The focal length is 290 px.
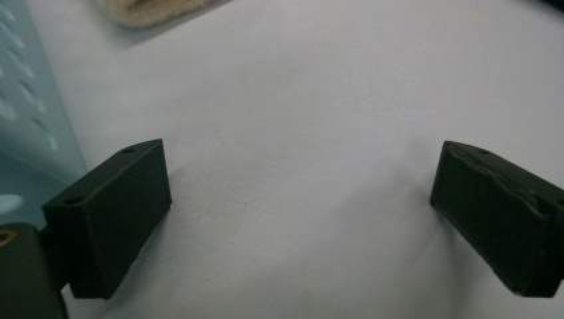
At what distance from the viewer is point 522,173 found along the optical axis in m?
0.067

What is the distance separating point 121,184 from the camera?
2.64 inches

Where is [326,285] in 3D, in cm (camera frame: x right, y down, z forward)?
(1.3, 3.8, 8.7)

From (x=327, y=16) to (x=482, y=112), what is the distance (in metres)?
0.080

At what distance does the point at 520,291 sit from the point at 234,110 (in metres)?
0.099

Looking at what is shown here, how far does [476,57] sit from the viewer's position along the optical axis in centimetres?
12.9

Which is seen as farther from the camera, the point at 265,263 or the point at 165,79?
the point at 165,79

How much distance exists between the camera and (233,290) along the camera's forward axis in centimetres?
8.6

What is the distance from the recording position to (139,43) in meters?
0.127

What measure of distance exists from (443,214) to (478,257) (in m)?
0.020

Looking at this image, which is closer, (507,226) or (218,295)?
(507,226)

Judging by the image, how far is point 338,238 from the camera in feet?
0.307

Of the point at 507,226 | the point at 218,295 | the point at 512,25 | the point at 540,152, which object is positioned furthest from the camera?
the point at 512,25

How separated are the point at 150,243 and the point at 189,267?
1.5cm

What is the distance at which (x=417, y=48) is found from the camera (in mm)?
130

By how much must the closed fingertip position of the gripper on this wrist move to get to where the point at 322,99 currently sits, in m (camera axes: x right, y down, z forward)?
(0.006, -0.027, 0.005)

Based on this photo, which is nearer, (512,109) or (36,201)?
(36,201)

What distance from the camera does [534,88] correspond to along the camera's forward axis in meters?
0.123

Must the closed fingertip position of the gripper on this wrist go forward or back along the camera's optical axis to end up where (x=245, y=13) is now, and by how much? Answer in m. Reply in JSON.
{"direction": "forward", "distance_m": 0.024}

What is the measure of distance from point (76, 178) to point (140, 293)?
0.040 meters

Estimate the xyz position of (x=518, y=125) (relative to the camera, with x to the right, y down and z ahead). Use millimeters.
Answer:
(95, -14, 115)

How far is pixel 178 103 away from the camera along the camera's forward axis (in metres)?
0.114

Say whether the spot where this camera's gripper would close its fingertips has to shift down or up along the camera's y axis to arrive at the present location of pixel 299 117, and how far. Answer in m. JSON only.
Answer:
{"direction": "up", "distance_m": 0.018}

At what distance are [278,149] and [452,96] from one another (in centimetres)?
7.7

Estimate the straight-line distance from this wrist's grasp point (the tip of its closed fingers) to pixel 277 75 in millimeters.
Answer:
41

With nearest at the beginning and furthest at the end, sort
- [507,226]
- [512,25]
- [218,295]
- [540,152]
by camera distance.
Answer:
1. [507,226]
2. [218,295]
3. [540,152]
4. [512,25]

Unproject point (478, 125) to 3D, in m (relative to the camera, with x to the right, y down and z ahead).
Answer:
(0.078, -0.014, 0.114)
